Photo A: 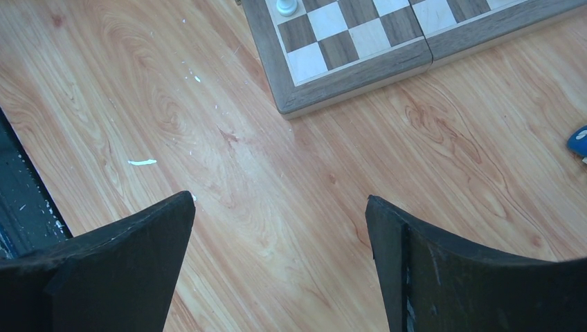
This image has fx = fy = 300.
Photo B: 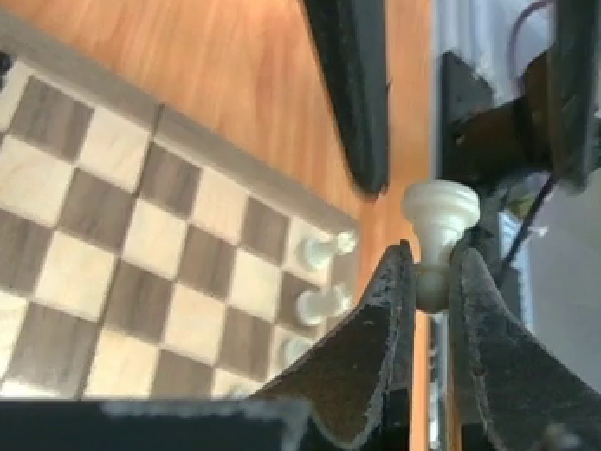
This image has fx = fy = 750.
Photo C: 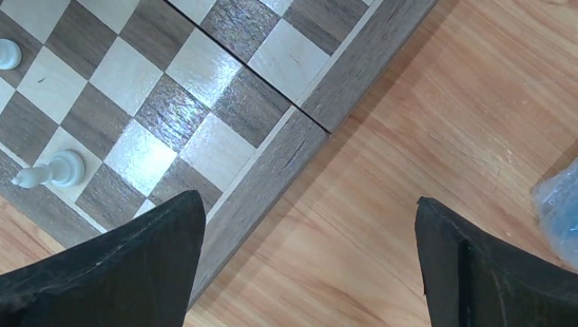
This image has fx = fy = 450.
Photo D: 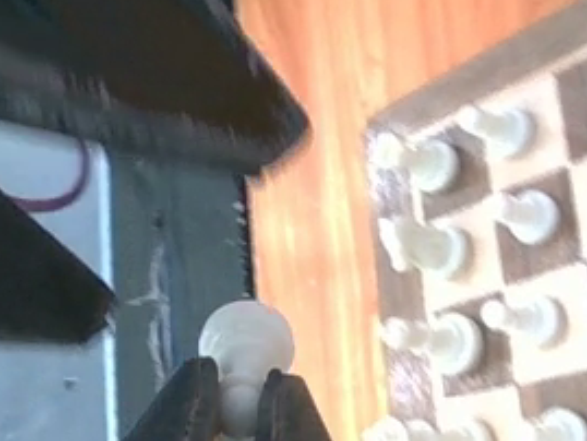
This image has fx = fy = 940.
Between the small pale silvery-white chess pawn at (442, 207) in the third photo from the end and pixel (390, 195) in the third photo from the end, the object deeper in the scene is pixel (390, 195) in the third photo from the end.
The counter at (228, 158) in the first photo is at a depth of 11.9 in.
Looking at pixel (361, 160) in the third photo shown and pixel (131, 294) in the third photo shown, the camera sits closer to pixel (131, 294) in the third photo shown.
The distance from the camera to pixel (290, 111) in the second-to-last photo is 8.8 in.
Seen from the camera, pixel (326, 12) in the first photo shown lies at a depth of 10.8 in.
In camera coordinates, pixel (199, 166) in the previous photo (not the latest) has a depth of 9.4 in.
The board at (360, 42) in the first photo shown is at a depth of 10.5 in.
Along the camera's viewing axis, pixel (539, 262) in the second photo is 25.7 in out.
